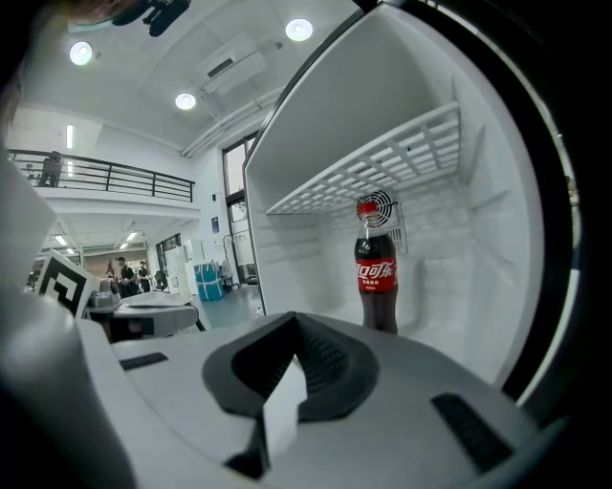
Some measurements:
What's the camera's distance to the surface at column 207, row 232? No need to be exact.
13 feet.
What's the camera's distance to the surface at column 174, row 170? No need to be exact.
10 feet.
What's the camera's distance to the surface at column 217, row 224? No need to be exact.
12 feet.
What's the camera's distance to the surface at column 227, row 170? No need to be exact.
12 feet.
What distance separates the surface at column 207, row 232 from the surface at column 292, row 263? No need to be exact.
14 feet.
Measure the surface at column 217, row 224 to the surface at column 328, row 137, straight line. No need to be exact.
14 feet.
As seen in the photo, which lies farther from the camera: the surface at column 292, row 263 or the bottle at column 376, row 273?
The surface at column 292, row 263.
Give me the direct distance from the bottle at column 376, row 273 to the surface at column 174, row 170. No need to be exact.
17 feet.
